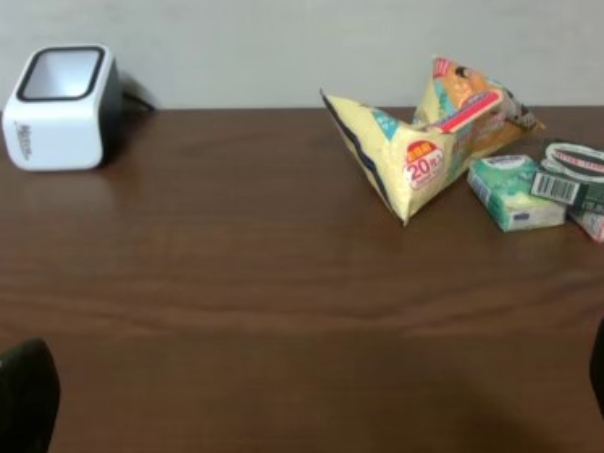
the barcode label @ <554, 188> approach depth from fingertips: 286 millimeters
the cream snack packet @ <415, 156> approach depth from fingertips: 314 millimeters
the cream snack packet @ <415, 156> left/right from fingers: 80 millimeters right
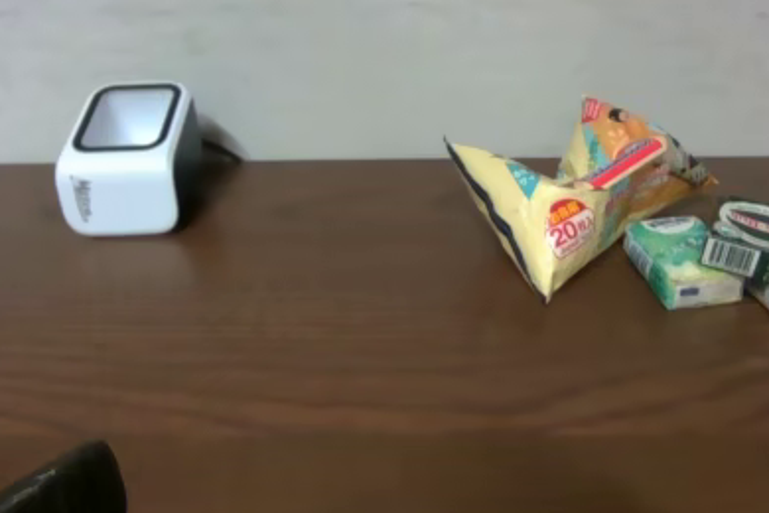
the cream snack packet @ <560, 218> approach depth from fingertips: 315 millimeters
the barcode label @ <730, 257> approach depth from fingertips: 286 millimeters
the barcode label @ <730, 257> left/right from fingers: 181 millimeters right
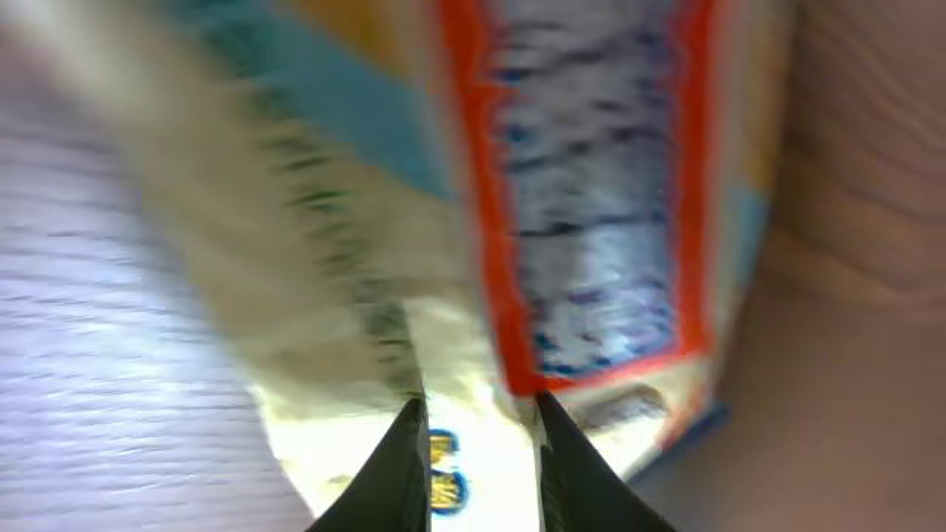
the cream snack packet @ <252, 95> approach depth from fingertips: 18 millimeters
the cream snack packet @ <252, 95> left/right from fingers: 39 millimeters left
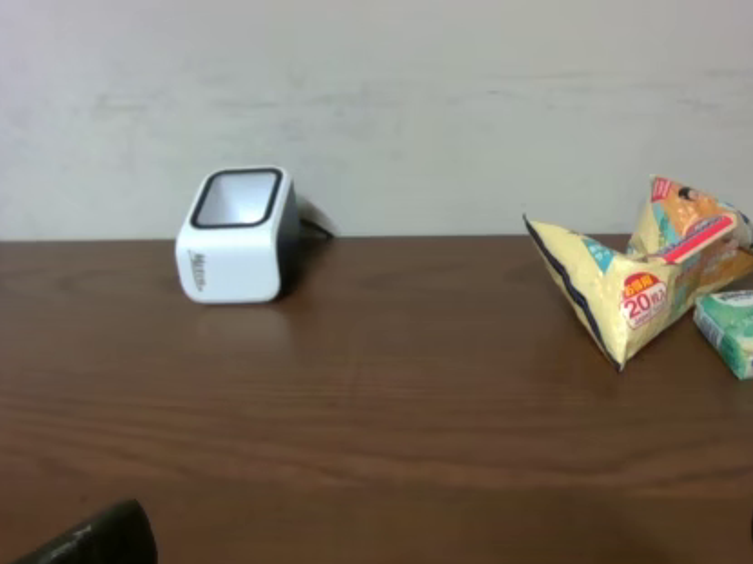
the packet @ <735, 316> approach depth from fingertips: 303 millimeters
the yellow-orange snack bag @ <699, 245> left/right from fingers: 190 millimeters right
